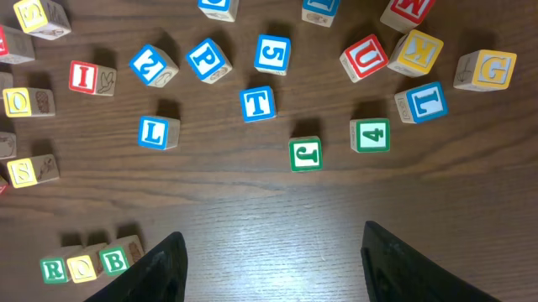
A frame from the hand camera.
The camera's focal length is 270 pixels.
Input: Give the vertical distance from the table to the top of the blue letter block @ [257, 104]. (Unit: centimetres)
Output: 3.1
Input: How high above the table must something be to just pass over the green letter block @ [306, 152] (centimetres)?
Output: 3.1
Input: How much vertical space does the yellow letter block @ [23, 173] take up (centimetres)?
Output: 3.0
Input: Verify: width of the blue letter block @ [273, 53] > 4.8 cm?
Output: Nope
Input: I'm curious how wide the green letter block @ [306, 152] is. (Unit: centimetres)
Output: 3.0
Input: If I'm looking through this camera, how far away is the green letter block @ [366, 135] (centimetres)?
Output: 25.0
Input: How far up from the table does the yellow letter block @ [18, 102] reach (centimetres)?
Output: 3.0
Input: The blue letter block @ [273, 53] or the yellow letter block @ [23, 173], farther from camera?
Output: yellow letter block
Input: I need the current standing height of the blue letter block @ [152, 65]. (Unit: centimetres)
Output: 3.1
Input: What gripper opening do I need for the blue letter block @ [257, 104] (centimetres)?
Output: 3.0
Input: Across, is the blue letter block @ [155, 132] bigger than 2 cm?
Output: Yep
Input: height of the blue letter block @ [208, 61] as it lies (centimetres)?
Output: 3.1
